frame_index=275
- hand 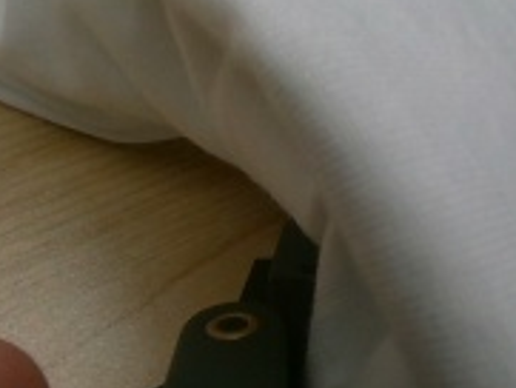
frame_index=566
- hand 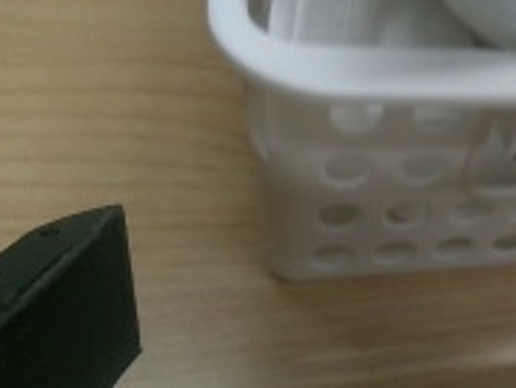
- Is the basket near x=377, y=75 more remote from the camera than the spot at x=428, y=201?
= No
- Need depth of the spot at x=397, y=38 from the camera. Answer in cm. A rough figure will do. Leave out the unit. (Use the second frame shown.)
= 10
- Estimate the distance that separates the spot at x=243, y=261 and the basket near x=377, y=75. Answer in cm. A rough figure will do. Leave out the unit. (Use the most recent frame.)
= 8
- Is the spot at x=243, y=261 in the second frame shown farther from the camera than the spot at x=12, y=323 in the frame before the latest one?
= Yes
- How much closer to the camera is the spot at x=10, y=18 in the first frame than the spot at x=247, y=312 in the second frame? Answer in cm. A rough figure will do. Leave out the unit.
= 3
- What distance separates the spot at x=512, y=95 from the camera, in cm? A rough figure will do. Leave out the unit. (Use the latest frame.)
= 8
